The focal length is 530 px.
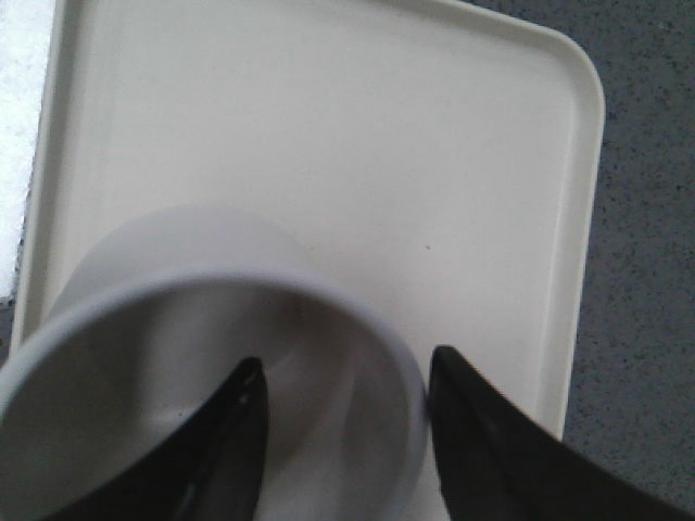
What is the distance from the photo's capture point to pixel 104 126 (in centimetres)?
18.4

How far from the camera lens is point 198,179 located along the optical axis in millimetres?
195

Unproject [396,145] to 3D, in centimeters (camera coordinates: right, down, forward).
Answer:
(2.2, -4.2, 22.1)

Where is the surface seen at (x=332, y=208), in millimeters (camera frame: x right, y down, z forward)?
(-5, -16, 213)

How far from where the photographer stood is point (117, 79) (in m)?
0.18

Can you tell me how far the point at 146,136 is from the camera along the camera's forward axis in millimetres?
189

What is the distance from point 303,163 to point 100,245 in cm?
7.9

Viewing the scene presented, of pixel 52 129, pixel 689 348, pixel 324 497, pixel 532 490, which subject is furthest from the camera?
pixel 689 348

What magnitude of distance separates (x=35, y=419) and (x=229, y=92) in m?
0.12

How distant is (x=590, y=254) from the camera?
26.1 cm

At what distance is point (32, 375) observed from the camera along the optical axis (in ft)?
0.43

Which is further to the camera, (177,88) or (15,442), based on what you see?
(177,88)

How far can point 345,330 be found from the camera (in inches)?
7.13

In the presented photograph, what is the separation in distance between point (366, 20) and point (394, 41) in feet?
0.05

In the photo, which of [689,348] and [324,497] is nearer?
[324,497]

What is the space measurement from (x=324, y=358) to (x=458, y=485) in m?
0.09

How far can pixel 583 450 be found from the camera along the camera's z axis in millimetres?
266

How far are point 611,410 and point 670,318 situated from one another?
0.06 metres

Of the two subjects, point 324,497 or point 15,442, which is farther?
point 324,497

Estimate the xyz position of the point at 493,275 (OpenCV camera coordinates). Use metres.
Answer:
(0.067, 0.012, 0.240)

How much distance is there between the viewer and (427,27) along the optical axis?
0.729 ft

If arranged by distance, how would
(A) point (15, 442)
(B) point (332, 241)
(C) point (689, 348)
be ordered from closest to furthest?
1. (A) point (15, 442)
2. (B) point (332, 241)
3. (C) point (689, 348)

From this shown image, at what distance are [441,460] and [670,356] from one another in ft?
0.76
